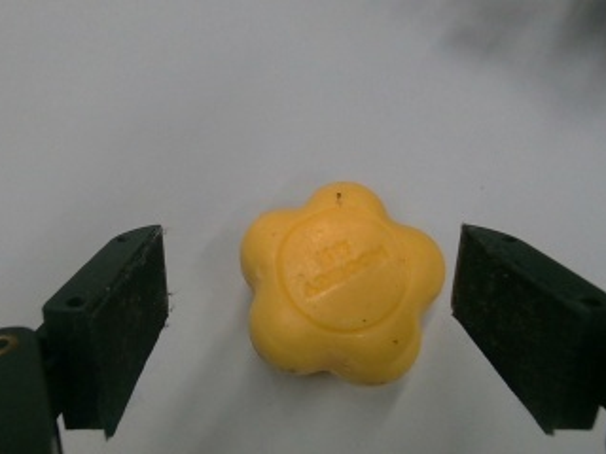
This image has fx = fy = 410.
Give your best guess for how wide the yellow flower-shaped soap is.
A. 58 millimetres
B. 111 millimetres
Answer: A.
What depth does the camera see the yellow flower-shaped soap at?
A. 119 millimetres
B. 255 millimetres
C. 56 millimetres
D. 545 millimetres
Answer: A.
